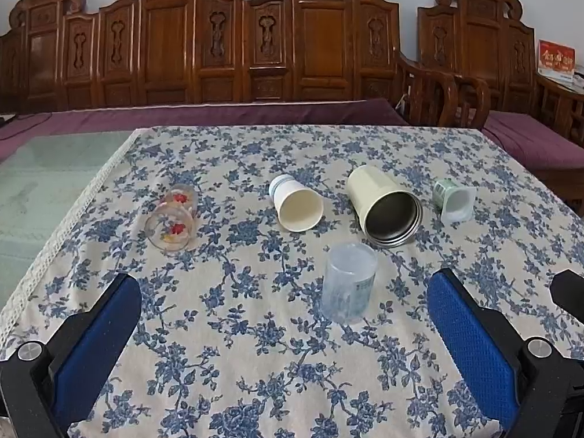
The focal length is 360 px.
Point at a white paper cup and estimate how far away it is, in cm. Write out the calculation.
Position in the image: (296, 202)
Endpoints: (281, 224), (305, 186)
Span in pixels = sqrt((305 - 281)^2 + (224 - 186)^2) = 45 px
Actual span ≈ 6.7 cm
Distance from the camera = focal length * actual span / span in pixels = 360 * 6.7 / 45 = 53.6 cm
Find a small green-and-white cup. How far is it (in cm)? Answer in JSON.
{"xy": [454, 199], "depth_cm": 54.8}
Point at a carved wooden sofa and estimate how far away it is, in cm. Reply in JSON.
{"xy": [257, 53], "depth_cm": 151.7}
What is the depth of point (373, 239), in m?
0.50
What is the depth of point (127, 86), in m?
1.52
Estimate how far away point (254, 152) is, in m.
0.80
